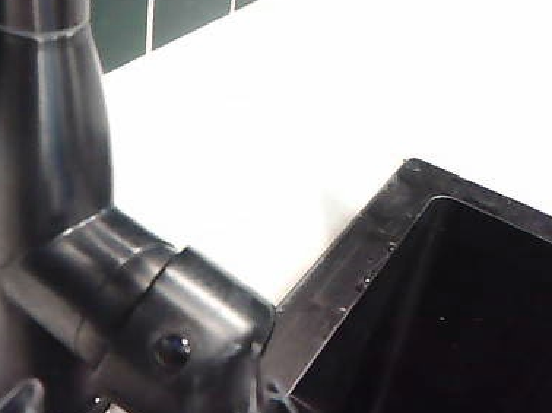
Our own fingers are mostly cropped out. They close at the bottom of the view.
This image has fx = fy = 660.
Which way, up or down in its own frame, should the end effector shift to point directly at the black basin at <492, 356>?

down

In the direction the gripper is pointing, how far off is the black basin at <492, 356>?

approximately 0.206 m

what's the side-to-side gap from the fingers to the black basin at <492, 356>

right by 0.163 m

